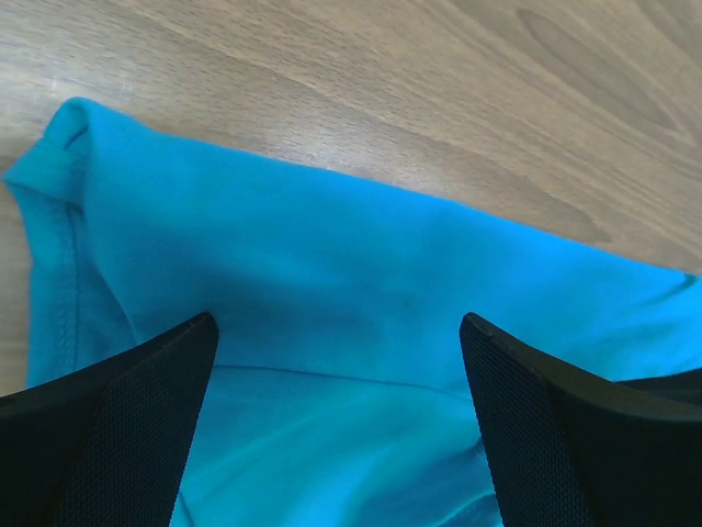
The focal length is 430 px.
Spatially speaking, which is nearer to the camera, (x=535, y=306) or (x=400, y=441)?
(x=400, y=441)

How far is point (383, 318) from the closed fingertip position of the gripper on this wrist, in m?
0.048

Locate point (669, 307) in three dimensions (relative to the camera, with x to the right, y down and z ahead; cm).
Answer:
(22.6, 2.8, 30.4)

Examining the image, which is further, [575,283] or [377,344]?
[575,283]

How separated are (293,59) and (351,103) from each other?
0.090 feet

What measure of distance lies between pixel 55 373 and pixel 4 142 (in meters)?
0.072

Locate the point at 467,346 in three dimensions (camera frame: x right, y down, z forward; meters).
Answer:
(0.038, 0.026, 0.141)

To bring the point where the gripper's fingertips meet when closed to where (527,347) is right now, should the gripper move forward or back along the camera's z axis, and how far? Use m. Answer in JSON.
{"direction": "back", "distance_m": 0.039}

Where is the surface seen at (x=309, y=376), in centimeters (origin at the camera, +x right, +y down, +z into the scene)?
(-1.9, 4.5, 18.2)

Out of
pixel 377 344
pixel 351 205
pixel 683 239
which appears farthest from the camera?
pixel 683 239

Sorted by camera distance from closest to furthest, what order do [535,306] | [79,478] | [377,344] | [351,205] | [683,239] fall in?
[79,478], [351,205], [377,344], [535,306], [683,239]

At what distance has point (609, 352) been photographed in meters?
0.282

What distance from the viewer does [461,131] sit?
0.196m

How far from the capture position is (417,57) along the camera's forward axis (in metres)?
0.177

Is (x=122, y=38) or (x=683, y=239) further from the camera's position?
(x=683, y=239)

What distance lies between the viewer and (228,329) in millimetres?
161

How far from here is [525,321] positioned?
0.241 metres

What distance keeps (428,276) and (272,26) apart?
0.120m

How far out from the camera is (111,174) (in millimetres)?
126

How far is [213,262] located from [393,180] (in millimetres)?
83

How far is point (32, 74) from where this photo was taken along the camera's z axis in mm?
121

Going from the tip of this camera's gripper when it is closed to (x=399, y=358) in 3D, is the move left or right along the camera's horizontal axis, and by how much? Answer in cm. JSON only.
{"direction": "right", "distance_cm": 2.8}

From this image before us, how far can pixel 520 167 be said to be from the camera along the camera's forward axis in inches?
8.59

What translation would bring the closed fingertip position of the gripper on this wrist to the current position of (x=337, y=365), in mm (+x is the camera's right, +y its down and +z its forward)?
(-1, 23, 38)

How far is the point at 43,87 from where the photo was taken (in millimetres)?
123

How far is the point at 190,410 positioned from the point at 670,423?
11.7 centimetres

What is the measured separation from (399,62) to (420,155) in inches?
1.53
